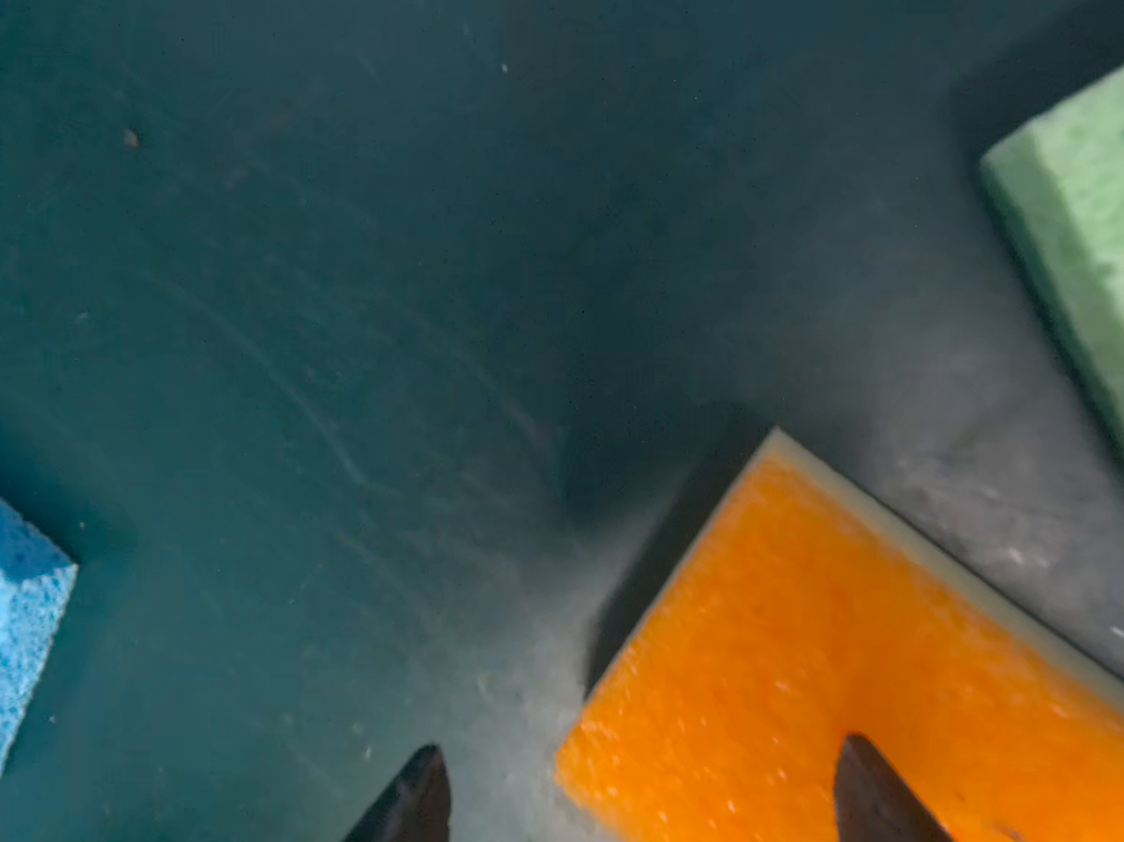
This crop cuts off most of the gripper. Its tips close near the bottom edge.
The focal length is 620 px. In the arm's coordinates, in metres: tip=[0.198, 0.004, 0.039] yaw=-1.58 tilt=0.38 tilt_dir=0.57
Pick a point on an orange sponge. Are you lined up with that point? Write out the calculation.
Orange sponge: pixel (937, 678)
Where the gripper would land: (640, 721)
Offset right in the picture: about 0.047 m
Offset up in the picture: about 0.013 m
Picture right, in the arm's axes = (cos(yaw), sin(yaw)) = (cos(-1.58), sin(-1.58)) = (-0.009, -1.000)
Picture up, in the arm's axes = (-sin(yaw), cos(yaw)) = (1.000, -0.009)
Move = offset right * picture right + offset up * picture up = 0.047 * (-0.009, -1.000) + 0.013 * (1.000, -0.009) = (0.013, -0.047) m
Goal = tip + move = (0.198, 0.004) + (0.013, -0.047) = (0.211, -0.043) m
Distance to move = sqrt(0.013^2 + (-0.047)^2) = 0.049 m
Lined up (within 0.02 m)? 0.049 >= 0.02, so no
